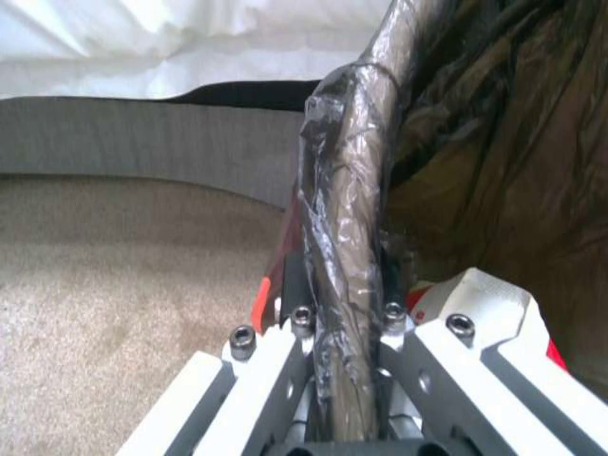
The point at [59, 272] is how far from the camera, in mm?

about 479 millimetres

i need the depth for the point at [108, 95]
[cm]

about 34.8 centimetres

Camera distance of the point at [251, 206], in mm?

about 590 millimetres

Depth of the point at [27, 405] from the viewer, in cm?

about 38.3 centimetres

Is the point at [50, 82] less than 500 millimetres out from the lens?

yes

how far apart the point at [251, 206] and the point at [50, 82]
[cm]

about 32.2 centimetres

